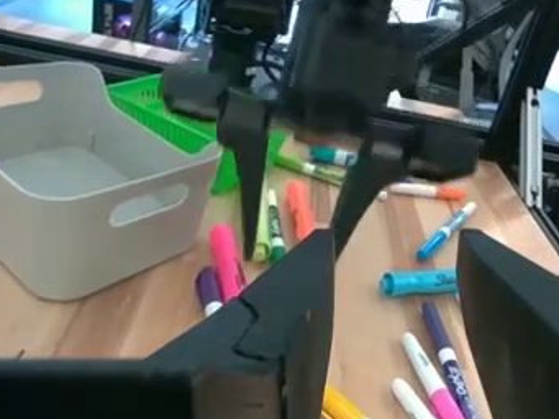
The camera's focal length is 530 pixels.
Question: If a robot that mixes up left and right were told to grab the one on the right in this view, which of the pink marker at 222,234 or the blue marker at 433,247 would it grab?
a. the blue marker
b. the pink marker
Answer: b

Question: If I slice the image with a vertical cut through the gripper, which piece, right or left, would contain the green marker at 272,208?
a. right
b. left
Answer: b

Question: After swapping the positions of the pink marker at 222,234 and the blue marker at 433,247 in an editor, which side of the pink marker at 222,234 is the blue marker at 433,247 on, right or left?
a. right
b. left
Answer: b

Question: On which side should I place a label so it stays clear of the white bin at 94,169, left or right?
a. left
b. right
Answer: b

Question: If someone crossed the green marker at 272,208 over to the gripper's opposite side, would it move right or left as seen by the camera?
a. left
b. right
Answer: b

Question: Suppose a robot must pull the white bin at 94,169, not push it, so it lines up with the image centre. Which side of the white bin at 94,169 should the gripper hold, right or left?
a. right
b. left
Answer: a

